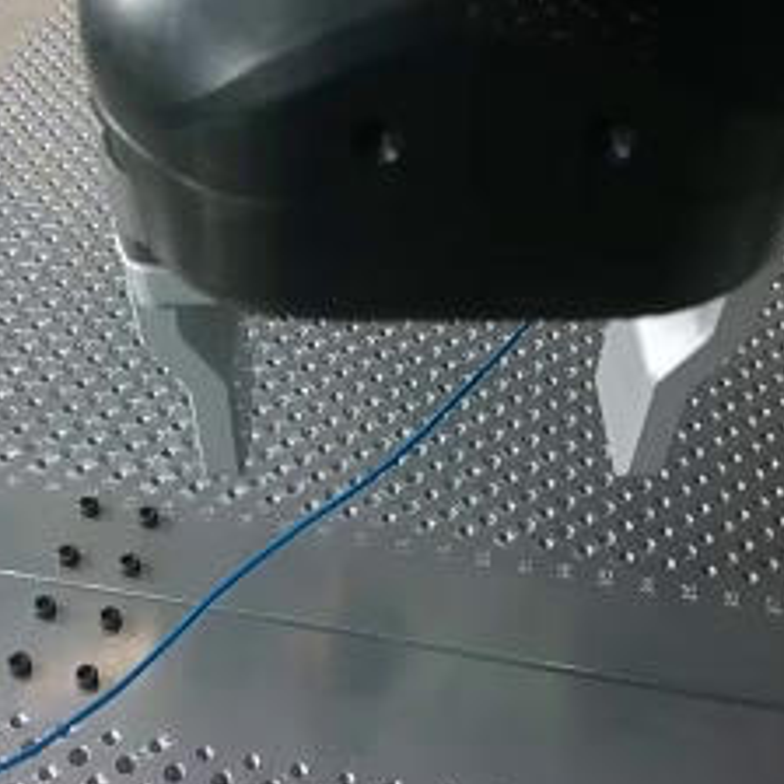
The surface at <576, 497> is 0.0 centimeters above the work surface.
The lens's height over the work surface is 41.9 centimeters.
